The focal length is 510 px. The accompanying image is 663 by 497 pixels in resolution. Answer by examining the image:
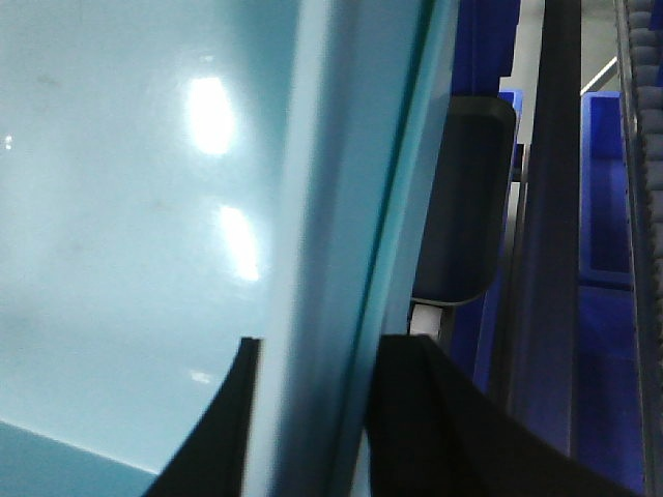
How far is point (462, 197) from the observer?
0.425 m

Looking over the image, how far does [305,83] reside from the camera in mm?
67

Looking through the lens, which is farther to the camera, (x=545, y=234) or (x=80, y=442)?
(x=545, y=234)

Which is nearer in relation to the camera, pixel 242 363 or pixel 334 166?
pixel 334 166

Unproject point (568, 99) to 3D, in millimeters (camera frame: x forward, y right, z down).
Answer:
(428, 195, -110)

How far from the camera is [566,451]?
0.287 meters

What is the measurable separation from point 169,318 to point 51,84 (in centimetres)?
10.0

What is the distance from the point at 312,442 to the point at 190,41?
0.465ft

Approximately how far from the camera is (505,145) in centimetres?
44.9

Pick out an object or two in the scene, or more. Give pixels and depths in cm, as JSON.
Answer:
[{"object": "light-blue bin", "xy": [125, 207], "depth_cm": 18.4}]

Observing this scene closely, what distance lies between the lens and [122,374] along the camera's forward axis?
18.9 cm

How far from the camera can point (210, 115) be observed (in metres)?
0.171

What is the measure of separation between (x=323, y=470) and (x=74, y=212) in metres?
0.150

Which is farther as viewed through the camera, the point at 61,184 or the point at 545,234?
the point at 545,234

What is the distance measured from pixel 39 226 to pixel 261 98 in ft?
0.348

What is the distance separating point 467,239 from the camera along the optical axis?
0.404m

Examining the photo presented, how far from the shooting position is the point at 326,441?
8.7 centimetres

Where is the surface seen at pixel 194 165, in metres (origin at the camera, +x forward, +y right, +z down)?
(0.174, -0.047, -0.023)
